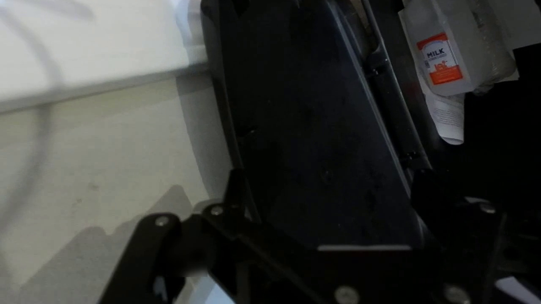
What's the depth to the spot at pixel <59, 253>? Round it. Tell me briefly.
12 cm from the camera.

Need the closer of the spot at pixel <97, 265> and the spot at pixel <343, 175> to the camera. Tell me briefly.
I'd say the spot at pixel <97, 265>.

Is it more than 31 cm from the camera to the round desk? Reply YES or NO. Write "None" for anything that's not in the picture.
None

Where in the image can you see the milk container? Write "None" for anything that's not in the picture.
<456, 50>

